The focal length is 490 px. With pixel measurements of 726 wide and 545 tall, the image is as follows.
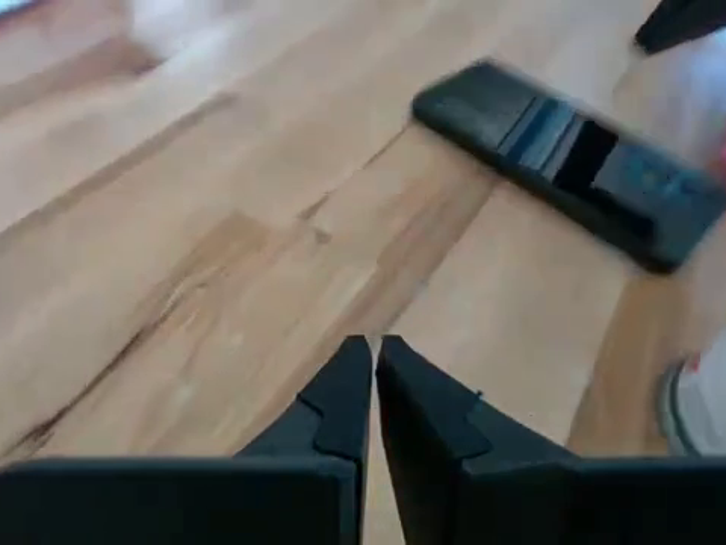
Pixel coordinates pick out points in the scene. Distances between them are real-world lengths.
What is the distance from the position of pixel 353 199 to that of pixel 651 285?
0.137m

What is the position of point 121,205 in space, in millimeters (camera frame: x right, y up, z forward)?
(-106, 30, 208)

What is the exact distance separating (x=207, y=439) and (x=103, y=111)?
0.603 ft

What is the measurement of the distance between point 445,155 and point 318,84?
0.087 metres

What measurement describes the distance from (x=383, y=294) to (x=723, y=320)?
14.6 centimetres

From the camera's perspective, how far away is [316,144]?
0.250 metres

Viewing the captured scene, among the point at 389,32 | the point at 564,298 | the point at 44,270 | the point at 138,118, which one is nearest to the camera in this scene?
the point at 44,270

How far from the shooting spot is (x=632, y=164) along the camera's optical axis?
259mm

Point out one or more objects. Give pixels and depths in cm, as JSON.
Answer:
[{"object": "phone", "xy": [570, 144], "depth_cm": 26.2}]

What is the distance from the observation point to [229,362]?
0.171m

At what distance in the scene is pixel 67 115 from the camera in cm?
23.8

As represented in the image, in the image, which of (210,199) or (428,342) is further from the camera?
(210,199)

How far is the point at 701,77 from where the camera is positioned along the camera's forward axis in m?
0.345

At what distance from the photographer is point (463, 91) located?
27.9 centimetres

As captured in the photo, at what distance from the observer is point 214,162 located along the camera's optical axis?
0.232 metres

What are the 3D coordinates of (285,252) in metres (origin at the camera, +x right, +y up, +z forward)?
(-0.033, 0.009, 0.205)

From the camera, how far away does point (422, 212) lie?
23.0 centimetres

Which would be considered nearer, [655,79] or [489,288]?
[489,288]
